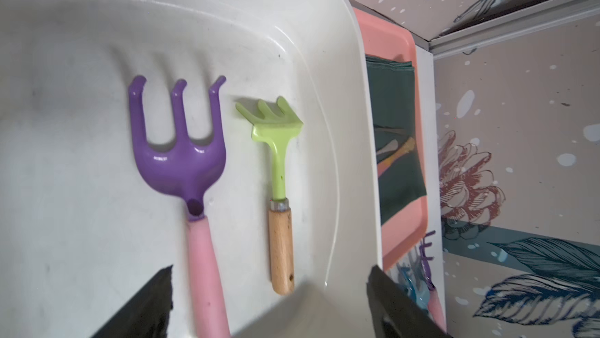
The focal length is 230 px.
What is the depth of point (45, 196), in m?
0.14
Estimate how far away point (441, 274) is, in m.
0.55
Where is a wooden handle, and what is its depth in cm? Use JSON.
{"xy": [282, 265], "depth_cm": 22.7}
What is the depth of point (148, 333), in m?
0.08
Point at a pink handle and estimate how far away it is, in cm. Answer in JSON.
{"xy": [211, 321], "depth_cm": 18.2}
